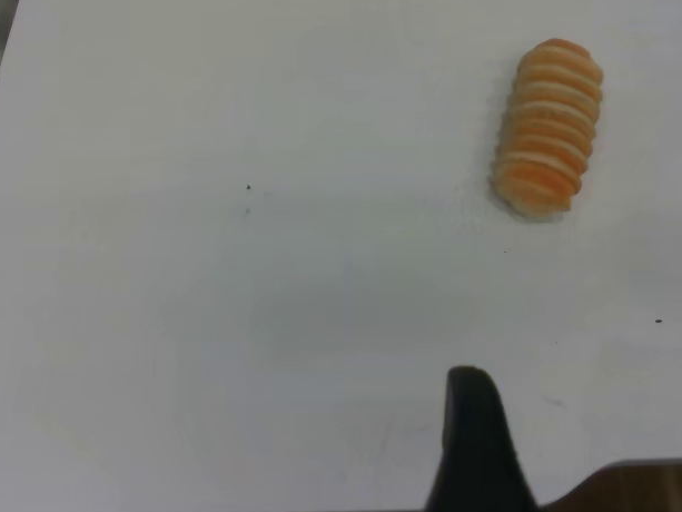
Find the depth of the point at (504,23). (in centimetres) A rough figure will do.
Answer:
57 centimetres
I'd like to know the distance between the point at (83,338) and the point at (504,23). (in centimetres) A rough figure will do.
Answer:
41 centimetres
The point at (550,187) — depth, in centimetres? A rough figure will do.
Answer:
45 centimetres
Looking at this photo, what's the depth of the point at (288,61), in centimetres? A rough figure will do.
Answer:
56 centimetres
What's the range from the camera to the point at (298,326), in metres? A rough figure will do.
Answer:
0.45 metres
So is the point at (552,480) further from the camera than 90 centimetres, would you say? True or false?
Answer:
false
